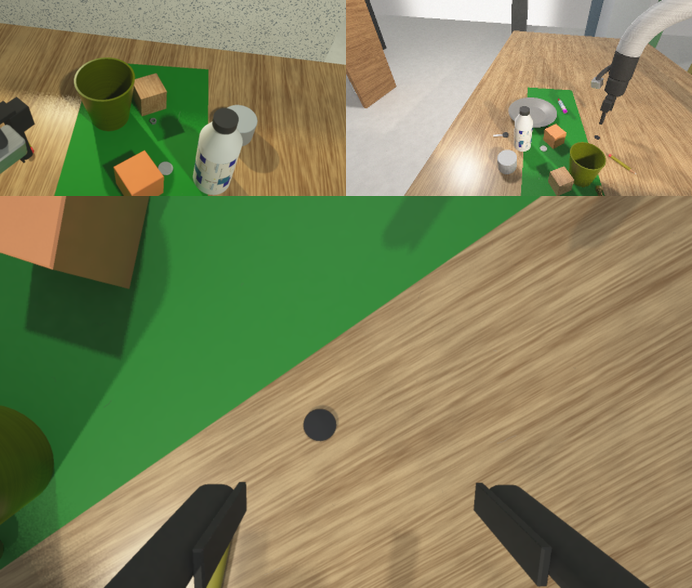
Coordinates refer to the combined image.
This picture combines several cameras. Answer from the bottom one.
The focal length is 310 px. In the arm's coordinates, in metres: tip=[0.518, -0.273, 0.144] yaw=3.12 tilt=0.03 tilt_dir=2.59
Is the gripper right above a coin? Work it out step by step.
Coin: pixel (319, 424)
Where the gripper would land: (346, 425)
Offset right in the image ≈ -0.016 m
Offset up in the image ≈ 0.001 m
Image right, in the arm's axes = (cos(yaw), sin(yaw)) = (cos(3.12), sin(3.12)) = (-1.000, 0.022)
Image up, in the arm's axes = (-sin(yaw), cos(yaw)) = (-0.022, -1.000)
Move = offset right × image right + offset up × image up = -0.016 × (-1.000, 0.022) + 0.001 × (-0.022, -1.000) = (0.016, -0.001) m
Target = tip + move = (0.518, -0.273) + (0.016, -0.001) = (0.534, -0.274) m
Distance to move = √(0.016² + (-0.001)²) = 0.016 m
Lined up (within 0.02 m)? 0.016 < 0.02, so yes
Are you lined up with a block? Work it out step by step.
Block: pixel (75, 233)
Where the gripper would land: (346, 425)
Offset right in the image ≈ -0.113 m
Offset up in the image ≈ 0.091 m
Image right, in the arm's axes = (cos(yaw), sin(yaw)) = (cos(3.12), sin(3.12)) = (-1.000, 0.022)
Image up, in the arm's axes = (-sin(yaw), cos(yaw)) = (-0.022, -1.000)
Move = offset right × image right + offset up × image up = -0.113 × (-1.000, 0.022) + 0.091 × (-0.022, -1.000) = (0.111, -0.093) m
Target = tip + move = (0.518, -0.273) + (0.111, -0.093) = (0.629, -0.366) m
Distance to move = √(0.111² + (-0.093)²) = 0.145 m
Lined up (within 0.02 m)? 0.145 ≥ 0.02, so no
